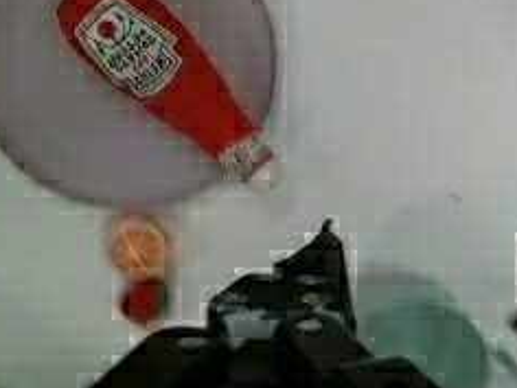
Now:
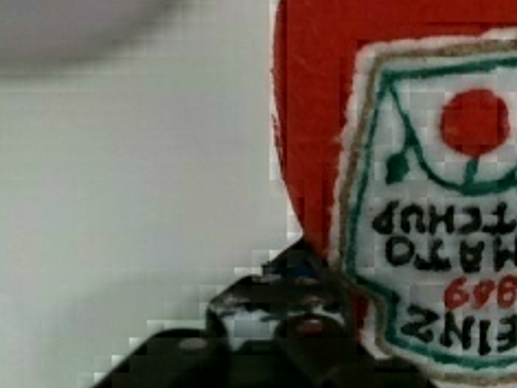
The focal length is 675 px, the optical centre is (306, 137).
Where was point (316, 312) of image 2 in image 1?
on the gripper
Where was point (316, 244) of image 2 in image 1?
moved
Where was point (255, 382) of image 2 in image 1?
on the gripper
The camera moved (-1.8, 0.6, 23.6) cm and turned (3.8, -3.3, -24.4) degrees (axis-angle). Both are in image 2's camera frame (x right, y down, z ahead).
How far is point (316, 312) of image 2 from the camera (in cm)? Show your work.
Same point in image 1: it moves with the camera, so can't triangulate
Estimated depth ≈ 11.5 cm
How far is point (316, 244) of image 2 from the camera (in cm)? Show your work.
Same point in image 1: it moved, so can't triangulate
Estimated depth ≈ 14.4 cm
